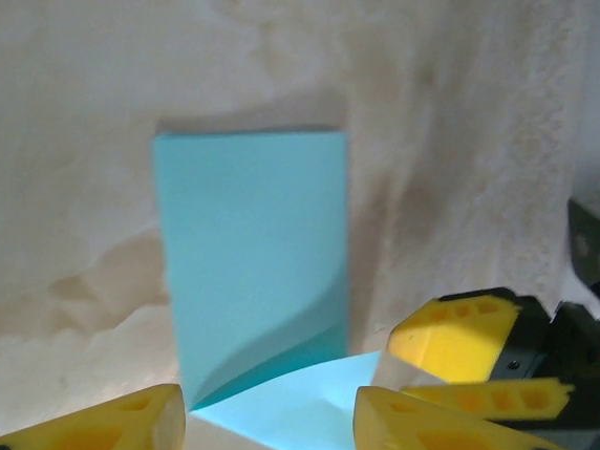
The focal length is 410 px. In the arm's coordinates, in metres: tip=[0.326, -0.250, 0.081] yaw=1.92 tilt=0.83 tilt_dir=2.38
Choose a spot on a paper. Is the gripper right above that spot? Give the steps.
Paper: at (297, 413)
Where the gripper would land: (134, 338)
Gap right in the picture: about 0.076 m
Gap up in the picture: about -0.052 m
Picture right, in the arm's axes = (cos(yaw), sin(yaw)) = (cos(1.92), sin(1.92)) = (-0.342, 0.940)
Picture up, in the arm's axes = (-sin(yaw), cos(yaw)) = (-0.940, -0.342)
Move = gap right * picture right + gap up * picture up = 0.076 * (-0.342, 0.940) + (-0.052) * (-0.940, -0.342) = (0.023, 0.089) m
Target = tip + move = (0.326, -0.250) + (0.023, 0.089) = (0.349, -0.161) m
Distance to move = sqrt(0.023^2 + 0.089^2) = 0.092 m
Lined up (within 0.02 m)? 0.092 >= 0.02, so no
